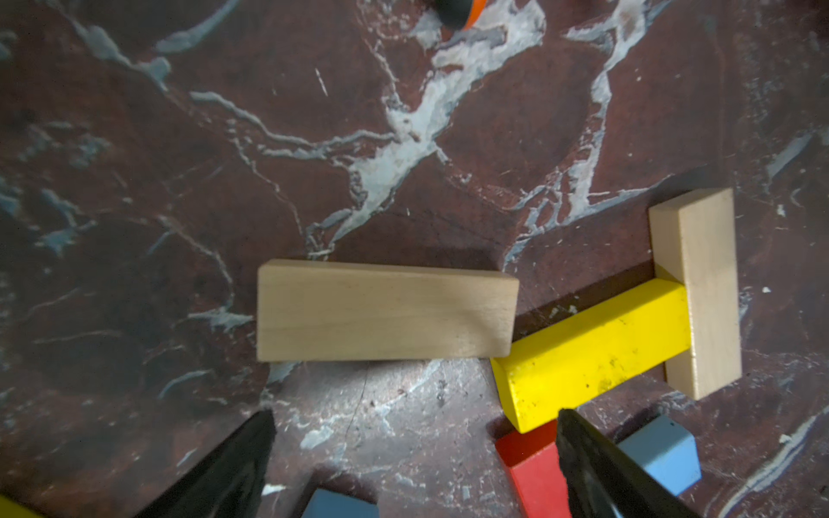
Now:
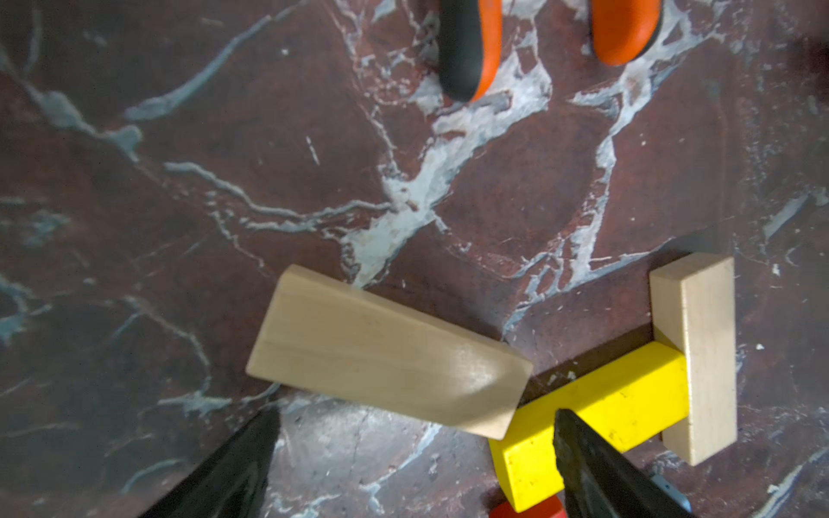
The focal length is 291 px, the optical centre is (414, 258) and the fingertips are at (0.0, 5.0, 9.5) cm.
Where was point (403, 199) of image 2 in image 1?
[406, 130]
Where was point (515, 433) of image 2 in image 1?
[518, 355]
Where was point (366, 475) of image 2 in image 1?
[377, 396]
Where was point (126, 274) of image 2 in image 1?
[159, 195]
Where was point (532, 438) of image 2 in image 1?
[534, 359]
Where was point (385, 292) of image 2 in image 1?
[391, 220]
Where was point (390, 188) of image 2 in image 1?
[394, 119]
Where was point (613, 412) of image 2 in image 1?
[613, 339]
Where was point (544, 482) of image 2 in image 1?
[547, 403]
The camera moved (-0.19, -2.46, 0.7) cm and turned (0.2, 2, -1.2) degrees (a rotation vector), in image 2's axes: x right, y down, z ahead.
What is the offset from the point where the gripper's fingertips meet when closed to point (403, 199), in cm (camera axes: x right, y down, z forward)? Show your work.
Match in image 1: (406, 130)
Lens distortion: small
Corrected for the turn = (406, 130) rotated by (-0.2, -2, 1.2) degrees = (399, 131)
Shift in y = 131 − 199 = -68 px
Pixels from centre = 131 − 258 = -127 px
Depth = (focal length × move down − pixels from centre × move ahead) ÷ shift = (291 × (-2.46) − (-127) × 0.7) ÷ (-68) = (-715.86 − (-88.9)) ÷ (-68) = -626.96 ÷ (-68) = 9.2 cm
Right of the camera = (x − centre x) × depth ÷ focal length = (403 − 414) × 9.2 ÷ 291 = -0.3 cm
Down from the camera = (y − centre y) × depth ÷ focal length = (199 − 258) × 9.2 ÷ 291 = -1.9 cm
From the fingertips = (right, down, depth) − fingertips = (-0.3, -1.9, 9.2) − (0.0, 5.0, 9.5) = (-0.3, -6.9, -0.3) cm
Between the fingers? no
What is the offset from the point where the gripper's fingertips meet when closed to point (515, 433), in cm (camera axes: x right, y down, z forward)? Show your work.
Match in image 1: (518, 355)
Lens distortion: small
Corrected for the turn = (518, 355) rotated by (-0.2, -2, 1.2) degrees = (505, 357)
Shift in y = 357 − 433 = -76 px
Pixels from centre = 357 − 258 = 99 px
Depth = (focal length × move down − pixels from centre × move ahead) ÷ shift = (291 × (-2.46) − 99 × 0.7) ÷ (-76) = (-715.86 − 69.3) ÷ (-76) = -785.16 ÷ (-76) = 10.3 cm
Right of the camera ≈ 3.6 cm
Down from the camera ≈ 5.8 cm
From the fingertips = (right, down, depth) − fingertips = (3.6, 5.8, 10.3) − (0.0, 5.0, 9.5) = (3.6, 0.8, 0.8) cm
Between the fingers? maybe
